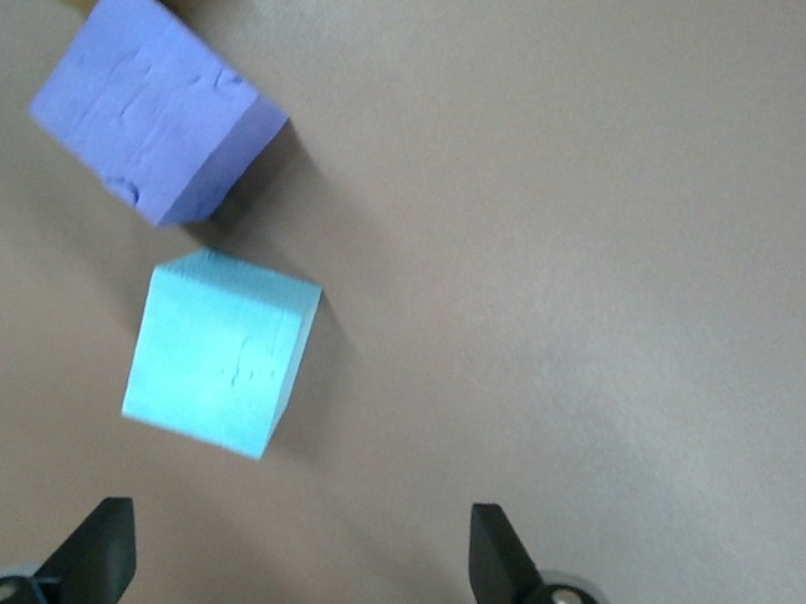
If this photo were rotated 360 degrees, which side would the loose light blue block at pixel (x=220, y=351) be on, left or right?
left

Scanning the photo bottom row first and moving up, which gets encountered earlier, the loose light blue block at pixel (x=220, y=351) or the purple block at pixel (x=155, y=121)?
the loose light blue block

